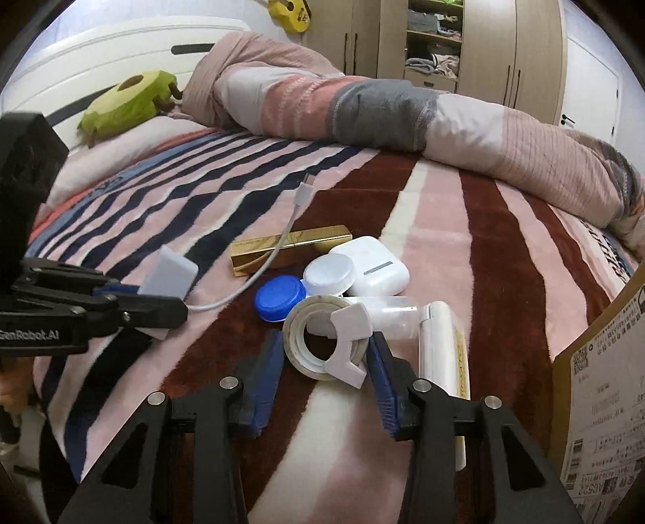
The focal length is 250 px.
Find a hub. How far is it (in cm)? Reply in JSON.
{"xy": [169, 274], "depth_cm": 12.5}
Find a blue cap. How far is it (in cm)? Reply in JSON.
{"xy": [280, 298], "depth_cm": 13.4}
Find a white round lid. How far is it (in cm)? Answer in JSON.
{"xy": [329, 274], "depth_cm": 13.7}
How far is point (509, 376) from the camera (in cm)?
10.6
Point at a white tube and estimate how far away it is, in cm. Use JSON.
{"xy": [442, 347], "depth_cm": 9.7}
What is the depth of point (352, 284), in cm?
14.1
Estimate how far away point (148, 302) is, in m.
0.110
